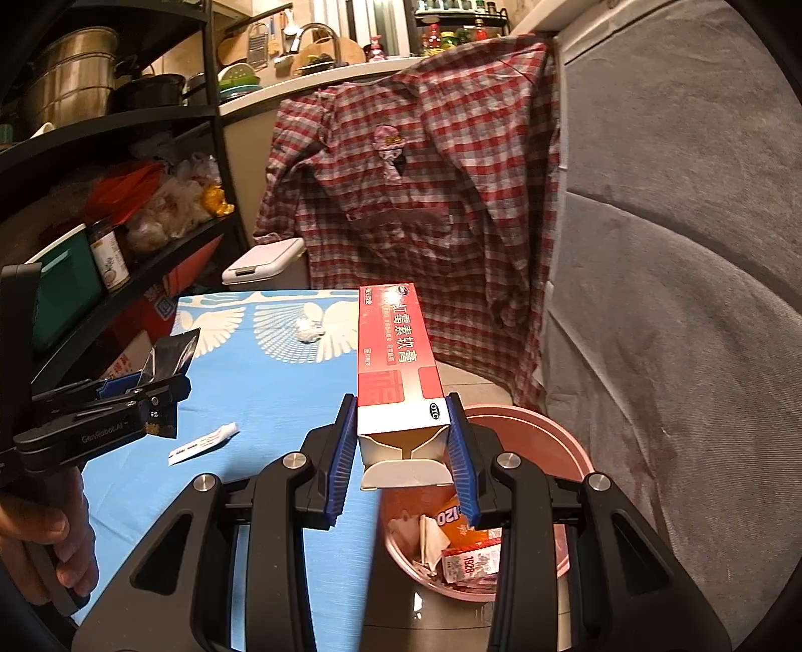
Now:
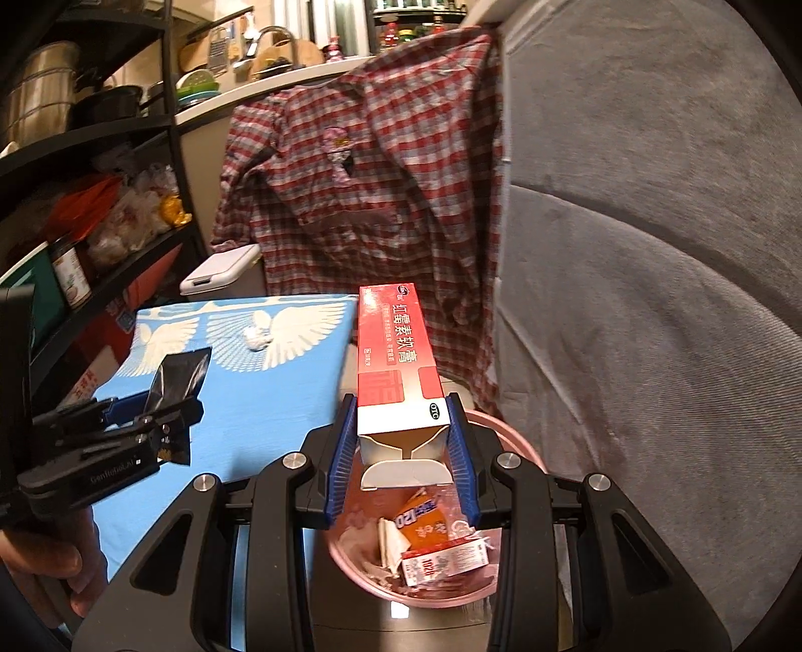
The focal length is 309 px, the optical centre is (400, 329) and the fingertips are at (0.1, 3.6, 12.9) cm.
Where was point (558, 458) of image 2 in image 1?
[606, 458]
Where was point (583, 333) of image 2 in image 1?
[639, 337]
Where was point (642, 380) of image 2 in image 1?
[696, 380]
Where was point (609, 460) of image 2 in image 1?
[660, 457]
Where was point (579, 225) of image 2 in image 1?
[640, 235]
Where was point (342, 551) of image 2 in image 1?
[396, 546]
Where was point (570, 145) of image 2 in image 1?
[632, 159]
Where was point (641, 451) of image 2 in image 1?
[692, 446]
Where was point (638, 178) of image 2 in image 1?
[699, 197]
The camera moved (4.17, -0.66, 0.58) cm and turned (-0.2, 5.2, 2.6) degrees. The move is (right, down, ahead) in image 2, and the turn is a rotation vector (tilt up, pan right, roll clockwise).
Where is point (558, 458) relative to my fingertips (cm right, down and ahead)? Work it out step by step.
In image 1: (606, 458)
Lens distortion: too large to triangulate
Depth ≈ 28.4 cm
Right of the camera ≈ 17.3 cm
Down from the camera ≈ 14.1 cm
From the fingertips = (right, down, depth) - fingertips = (17.3, 14.1, 28.4) - (0.1, 3.6, 12.9) = (17.2, 10.5, 15.5) cm
Would closing now pinch that exact spot? no
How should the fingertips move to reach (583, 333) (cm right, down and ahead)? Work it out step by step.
In image 1: (639, 337)
Lens distortion: too large to triangulate
Depth ≈ 23.9 cm
Right of the camera ≈ 16.2 cm
Down from the camera ≈ 0.4 cm
From the fingertips = (right, down, depth) - fingertips = (16.2, 0.4, 23.9) - (0.1, 3.6, 12.9) = (16.1, -3.2, 11.0) cm
Would closing now pinch that exact spot? no
